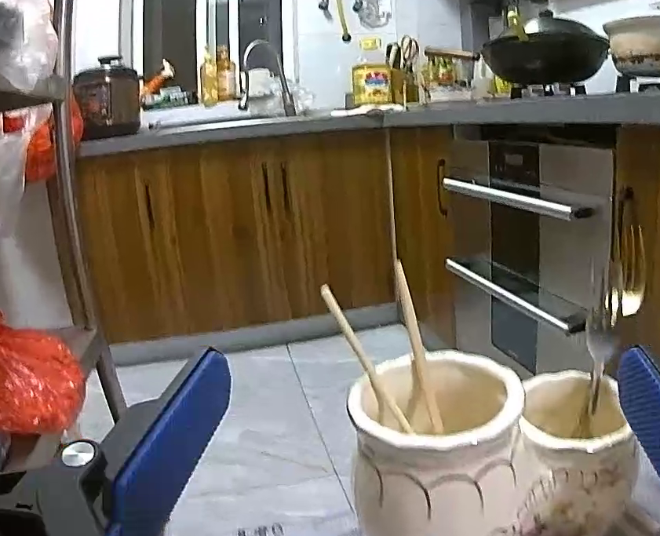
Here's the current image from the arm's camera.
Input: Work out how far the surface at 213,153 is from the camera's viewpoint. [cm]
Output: 153.1cm.
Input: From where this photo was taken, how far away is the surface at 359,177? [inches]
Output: 65.2in.
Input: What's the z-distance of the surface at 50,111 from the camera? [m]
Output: 0.818m.
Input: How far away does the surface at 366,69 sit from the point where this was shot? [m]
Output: 1.846m.
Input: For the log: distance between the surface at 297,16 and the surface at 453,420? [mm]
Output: 2114mm.
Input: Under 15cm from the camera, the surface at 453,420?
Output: No.
